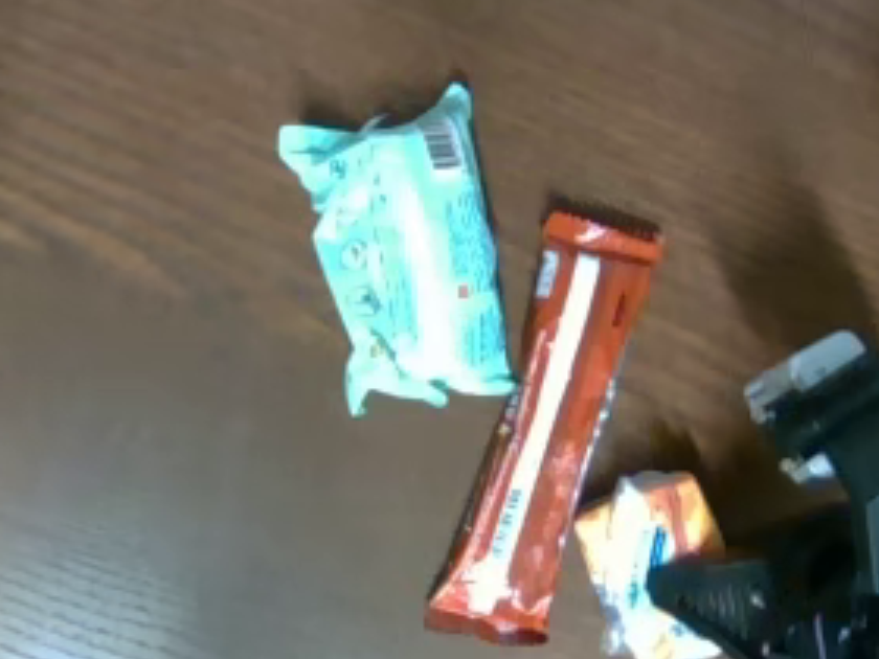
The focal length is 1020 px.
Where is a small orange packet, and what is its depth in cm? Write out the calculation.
Pixel: (598, 262)
Edge pixels: (483, 634), (607, 223)
Size in the image = √((607 − 483)² + (634 − 223)²) = 429 px
Real size ≈ 18.0 cm
Distance = focal length × real size / size in the image = 1020 × 18.0 / 429 = 42.8 cm
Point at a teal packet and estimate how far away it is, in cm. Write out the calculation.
Pixel: (387, 177)
Edge pixels: (374, 120), (427, 401)
Size in the image = √((427 − 374)² + (401 − 120)²) = 286 px
Real size ≈ 11.3 cm
Distance = focal length × real size / size in the image = 1020 × 11.3 / 286 = 40.3 cm
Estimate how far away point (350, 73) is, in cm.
42.0
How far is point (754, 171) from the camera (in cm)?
44.1
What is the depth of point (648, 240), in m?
0.433
